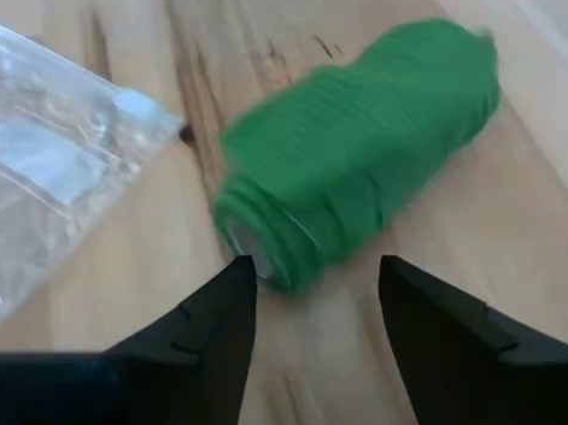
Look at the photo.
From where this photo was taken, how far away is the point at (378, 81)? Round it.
Around 11 cm.

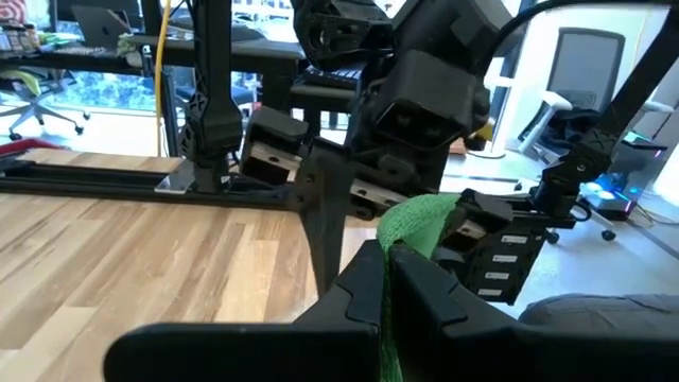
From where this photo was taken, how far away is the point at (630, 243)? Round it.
Around 195 cm.

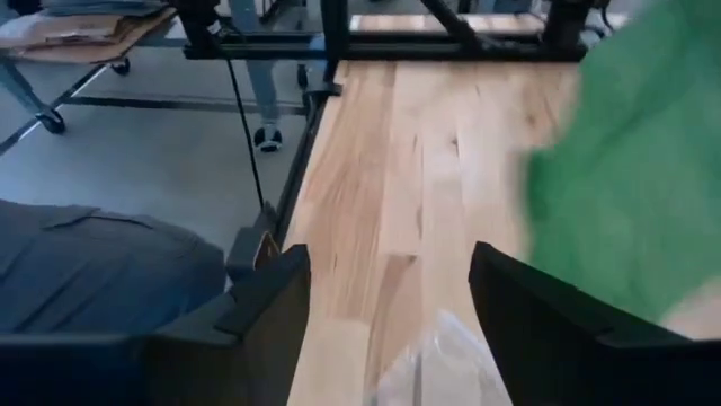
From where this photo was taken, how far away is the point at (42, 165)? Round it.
Around 169 cm.

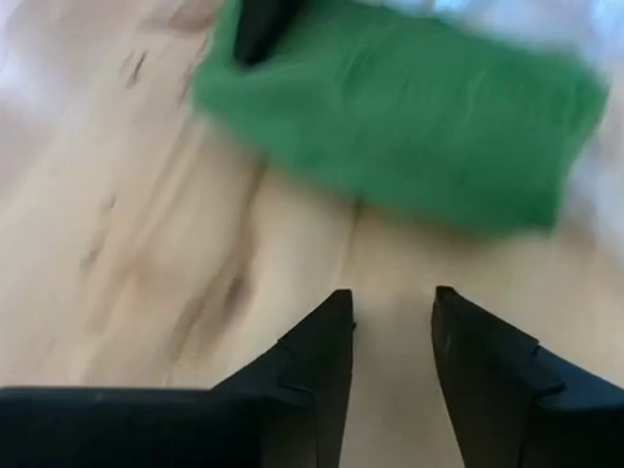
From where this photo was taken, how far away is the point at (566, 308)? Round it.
Around 10 cm.

